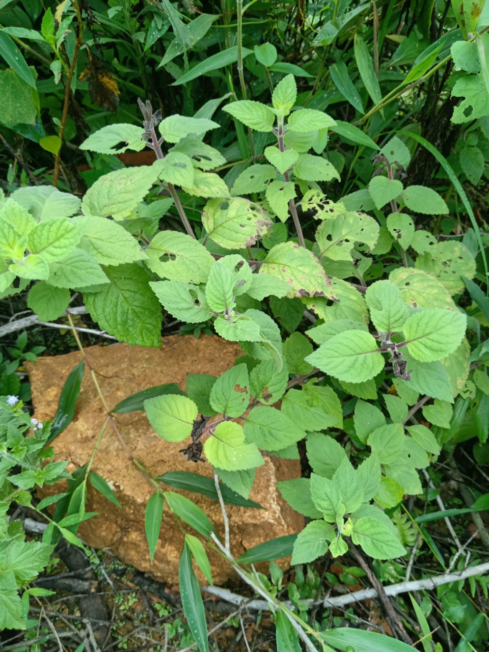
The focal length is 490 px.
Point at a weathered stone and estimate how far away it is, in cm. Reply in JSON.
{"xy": [151, 453], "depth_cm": 58.7}
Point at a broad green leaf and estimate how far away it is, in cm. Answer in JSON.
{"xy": [204, 488], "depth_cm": 54.2}
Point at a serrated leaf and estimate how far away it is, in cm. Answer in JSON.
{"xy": [127, 306], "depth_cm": 45.7}
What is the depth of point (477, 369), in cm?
57.9
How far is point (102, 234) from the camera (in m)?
0.425
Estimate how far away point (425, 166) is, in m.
0.657
